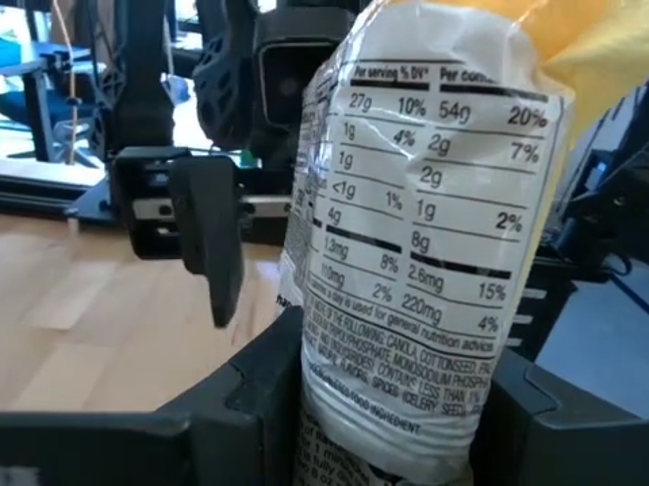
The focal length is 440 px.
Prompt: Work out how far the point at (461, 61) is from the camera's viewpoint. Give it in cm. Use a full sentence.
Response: From the lens, the point at (461, 61) is about 6.3 cm away.

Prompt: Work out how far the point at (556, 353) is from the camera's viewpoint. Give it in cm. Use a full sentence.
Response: From the lens, the point at (556, 353) is about 179.3 cm away.

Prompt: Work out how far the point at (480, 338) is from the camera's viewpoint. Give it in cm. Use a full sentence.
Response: From the lens, the point at (480, 338) is about 6.5 cm away.

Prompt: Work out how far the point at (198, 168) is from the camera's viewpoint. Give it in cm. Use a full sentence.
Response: From the lens, the point at (198, 168) is about 19.2 cm away.

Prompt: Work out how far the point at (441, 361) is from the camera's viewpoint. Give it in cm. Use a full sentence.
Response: From the lens, the point at (441, 361) is about 6.6 cm away.

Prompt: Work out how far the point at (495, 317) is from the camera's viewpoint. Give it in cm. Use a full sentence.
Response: From the lens, the point at (495, 317) is about 6.4 cm away.

